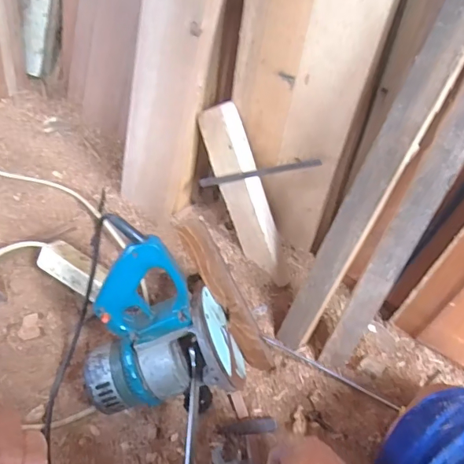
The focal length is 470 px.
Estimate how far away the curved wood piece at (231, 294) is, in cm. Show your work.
Opposite edges: (185, 219), (267, 370)
Physical size ≈ 26.9 cm
Size in pixels = √((267 - 185)² + (370 - 219)²) = 172 px
Distance from the camera = focal length · physical size / size in pixels = 470 · 26.9 / 172 = 73.5 cm
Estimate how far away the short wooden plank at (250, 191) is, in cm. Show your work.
Opposite edges: (217, 104), (276, 284)
Physical size ≈ 32.5 cm
Size in pixels = √((276 - 217)² + (284 - 104)²) = 189 px
Distance from the camera = focal length · physical size / size in pixels = 470 · 32.5 / 189 = 80.8 cm
